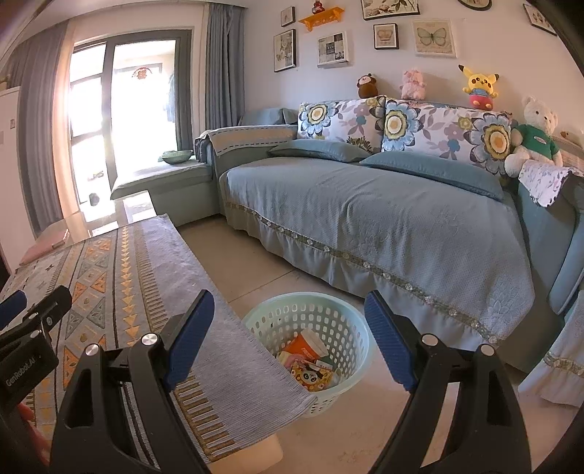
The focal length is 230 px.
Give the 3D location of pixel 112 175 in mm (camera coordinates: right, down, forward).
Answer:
(-1975, -678, 1842)

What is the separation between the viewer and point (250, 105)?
232.8 centimetres

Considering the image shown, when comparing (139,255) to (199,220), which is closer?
(139,255)

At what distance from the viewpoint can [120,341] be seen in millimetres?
212

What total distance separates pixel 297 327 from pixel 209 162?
1354mm

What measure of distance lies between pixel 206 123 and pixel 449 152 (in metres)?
2.44

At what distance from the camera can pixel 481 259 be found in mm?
405

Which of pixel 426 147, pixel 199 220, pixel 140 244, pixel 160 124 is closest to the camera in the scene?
pixel 140 244

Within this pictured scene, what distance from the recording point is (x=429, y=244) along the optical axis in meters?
0.52

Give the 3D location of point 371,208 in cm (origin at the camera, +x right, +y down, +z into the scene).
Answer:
(23.9, -8.5, 64.1)

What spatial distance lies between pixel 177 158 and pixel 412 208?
1634 millimetres

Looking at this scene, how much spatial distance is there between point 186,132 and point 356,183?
235.1 cm

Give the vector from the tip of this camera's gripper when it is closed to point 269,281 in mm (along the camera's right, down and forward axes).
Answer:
(-95, 158, 841)

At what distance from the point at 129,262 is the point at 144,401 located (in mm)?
463

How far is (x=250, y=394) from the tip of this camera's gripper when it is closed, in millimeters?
133

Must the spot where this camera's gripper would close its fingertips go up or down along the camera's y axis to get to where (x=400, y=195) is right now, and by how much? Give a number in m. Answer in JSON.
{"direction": "up", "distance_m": 0.166}

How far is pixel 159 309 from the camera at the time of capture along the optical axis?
278mm

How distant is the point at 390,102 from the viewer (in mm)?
1023

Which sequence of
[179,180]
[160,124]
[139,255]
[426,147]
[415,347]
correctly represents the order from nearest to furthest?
[415,347] → [139,255] → [426,147] → [179,180] → [160,124]

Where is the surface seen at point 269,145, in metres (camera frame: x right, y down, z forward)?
(-0.147, -0.618, 1.435)

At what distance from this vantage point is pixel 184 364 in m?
0.07

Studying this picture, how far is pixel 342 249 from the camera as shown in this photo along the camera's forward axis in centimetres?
76.6

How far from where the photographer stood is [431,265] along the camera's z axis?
1.716ft

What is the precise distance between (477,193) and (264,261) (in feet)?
3.34

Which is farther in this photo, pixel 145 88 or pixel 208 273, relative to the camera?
pixel 145 88

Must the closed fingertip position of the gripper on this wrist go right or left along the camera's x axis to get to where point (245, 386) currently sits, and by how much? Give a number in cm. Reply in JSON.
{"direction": "left", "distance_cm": 4.7}

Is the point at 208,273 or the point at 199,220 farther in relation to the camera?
the point at 199,220
